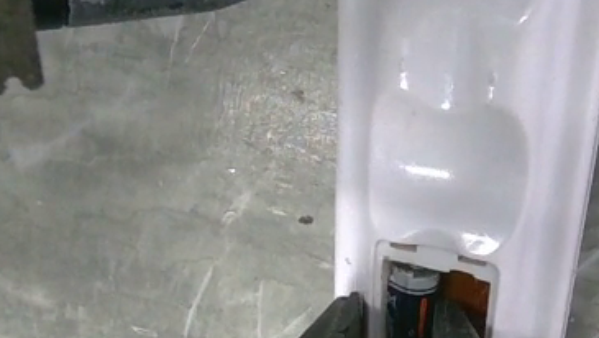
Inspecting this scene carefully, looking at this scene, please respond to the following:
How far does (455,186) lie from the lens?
0.139m

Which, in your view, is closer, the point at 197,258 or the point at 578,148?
the point at 578,148

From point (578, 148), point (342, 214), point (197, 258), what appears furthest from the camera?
point (197, 258)

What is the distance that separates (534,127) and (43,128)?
11.1 centimetres

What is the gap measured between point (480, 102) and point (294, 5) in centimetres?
4.2

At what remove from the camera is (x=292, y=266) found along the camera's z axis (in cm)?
16.8

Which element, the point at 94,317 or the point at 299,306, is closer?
the point at 299,306

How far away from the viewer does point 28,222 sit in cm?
18.7

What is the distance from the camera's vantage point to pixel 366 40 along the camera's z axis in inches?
5.45

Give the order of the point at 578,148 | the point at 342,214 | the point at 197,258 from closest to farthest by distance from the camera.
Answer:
the point at 578,148, the point at 342,214, the point at 197,258

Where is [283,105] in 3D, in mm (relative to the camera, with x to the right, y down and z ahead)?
(-3, -13, 155)

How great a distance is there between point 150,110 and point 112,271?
0.045 meters

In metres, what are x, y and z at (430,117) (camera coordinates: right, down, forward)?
(0.026, -0.010, 0.138)

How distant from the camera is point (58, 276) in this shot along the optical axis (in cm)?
19.1

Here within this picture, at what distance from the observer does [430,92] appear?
0.136m

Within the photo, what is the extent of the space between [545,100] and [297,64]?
0.051m

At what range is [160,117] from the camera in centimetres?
16.5

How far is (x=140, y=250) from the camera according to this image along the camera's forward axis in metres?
0.180

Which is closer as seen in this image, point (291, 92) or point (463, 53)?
point (463, 53)

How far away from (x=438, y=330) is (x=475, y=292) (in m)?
0.028

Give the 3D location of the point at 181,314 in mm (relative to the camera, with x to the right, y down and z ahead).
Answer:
(-29, 36, 183)

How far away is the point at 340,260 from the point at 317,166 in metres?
0.021

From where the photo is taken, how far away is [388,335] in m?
0.150
